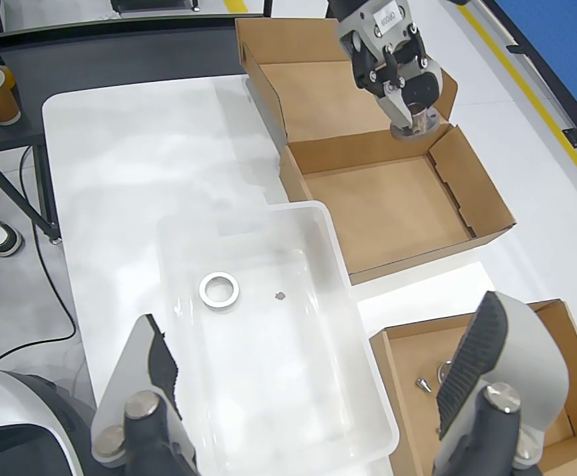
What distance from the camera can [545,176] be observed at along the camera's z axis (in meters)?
1.536

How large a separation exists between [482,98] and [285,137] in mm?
1710

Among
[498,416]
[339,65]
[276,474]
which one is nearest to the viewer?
[498,416]

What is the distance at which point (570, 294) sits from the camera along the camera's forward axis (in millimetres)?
1244

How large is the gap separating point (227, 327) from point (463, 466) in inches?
14.66

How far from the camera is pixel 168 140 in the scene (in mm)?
522

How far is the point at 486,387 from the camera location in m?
0.069

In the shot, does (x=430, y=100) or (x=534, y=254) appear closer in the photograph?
(x=430, y=100)

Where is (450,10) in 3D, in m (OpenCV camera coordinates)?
(0.983, -1.398, 1.964)

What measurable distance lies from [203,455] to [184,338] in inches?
5.15

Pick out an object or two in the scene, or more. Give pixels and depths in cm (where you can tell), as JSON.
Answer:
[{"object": "clear tray", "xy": [372, 396]}, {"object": "metal flanged bushing", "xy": [414, 126], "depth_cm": 36.6}, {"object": "metal ring", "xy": [220, 287]}, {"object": "tiny nut", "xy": [280, 294], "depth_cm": 43.3}]

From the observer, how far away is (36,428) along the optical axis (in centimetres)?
58.1

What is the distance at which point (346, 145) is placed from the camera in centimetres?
51.7

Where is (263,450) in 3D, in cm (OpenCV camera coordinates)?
(-3.2, 24.4, 34.5)

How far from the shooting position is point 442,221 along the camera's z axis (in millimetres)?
534

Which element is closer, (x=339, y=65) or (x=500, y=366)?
(x=500, y=366)

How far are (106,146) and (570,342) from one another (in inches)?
29.04

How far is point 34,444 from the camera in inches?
23.41
